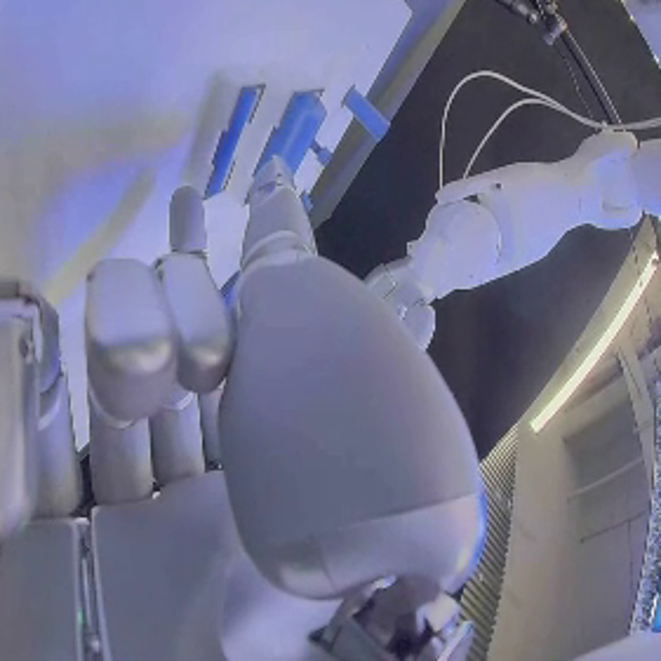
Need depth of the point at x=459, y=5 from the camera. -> ~47.3 centimetres
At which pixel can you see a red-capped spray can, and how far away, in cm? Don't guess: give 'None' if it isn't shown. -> None
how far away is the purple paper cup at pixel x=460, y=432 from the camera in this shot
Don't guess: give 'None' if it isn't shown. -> None
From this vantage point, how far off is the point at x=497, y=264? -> ~39.3 centimetres
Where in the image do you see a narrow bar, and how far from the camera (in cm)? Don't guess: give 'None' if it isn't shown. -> x=292, y=132, 15.0 centimetres
